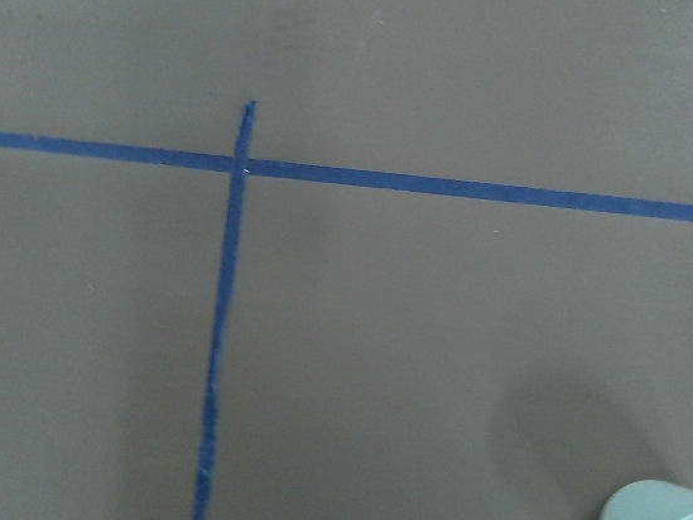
Query: What distance separates the spot at pixel column 200, row 30 from the camera, in millimeters? A rough figure will do. Digits only.
Result: 369
Query: What distance separates the spot at pixel column 667, row 308 from the camera, in millimeters? A rough figure will do. Digits only.
Result: 325
Query: What distance separates the spot at pixel column 20, row 229 from the camera, in millimeters? A rough figure will do. Digits only.
Result: 373
Query: What distance separates the spot at pixel column 110, row 231 from the camera, in millimeters? A rough figure will do. Digits only.
Result: 366
